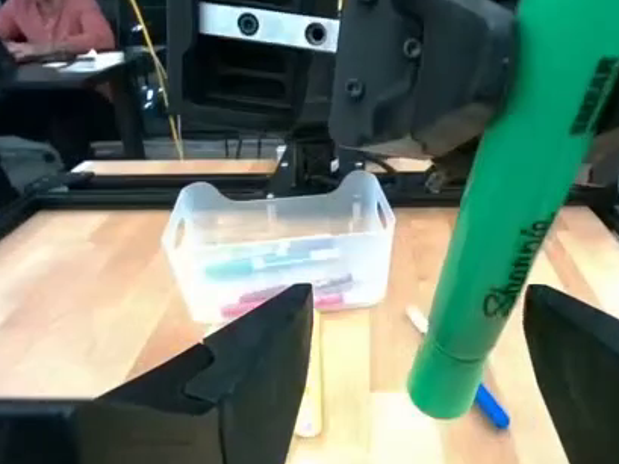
Would the spot at pixel [90, 230] be farther from the viewpoint than the spot at pixel [507, 245]? Yes or no?
Yes.
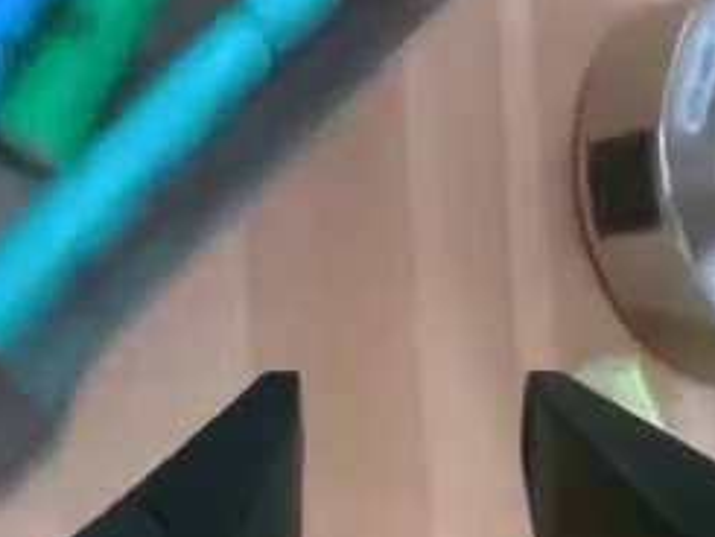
Would the spot at pixel [121, 515] be farther from the viewpoint than the spot at pixel [348, 36]? Yes or no?
No.
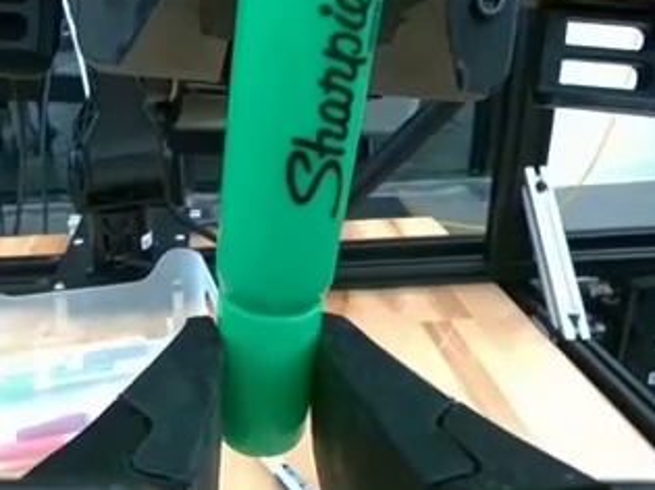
Would the spot at pixel [271, 412] be farther from the viewpoint than the spot at pixel [400, 219]? Yes or no?
No.
